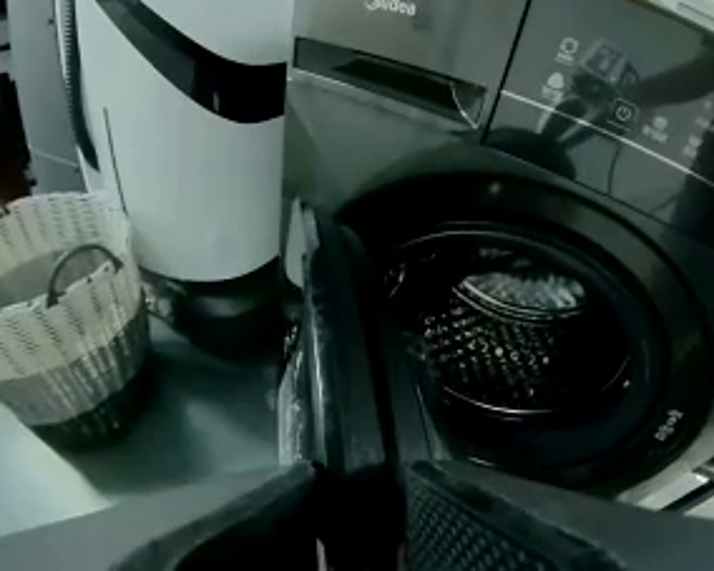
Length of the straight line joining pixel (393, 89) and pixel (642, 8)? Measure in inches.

7.6 inches

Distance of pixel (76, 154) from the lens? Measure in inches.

25.1 inches

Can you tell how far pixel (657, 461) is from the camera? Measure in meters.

0.364 meters

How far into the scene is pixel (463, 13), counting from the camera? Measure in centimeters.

23.0 centimeters

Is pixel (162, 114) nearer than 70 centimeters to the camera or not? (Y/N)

Y

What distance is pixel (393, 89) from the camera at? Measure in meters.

0.290 meters

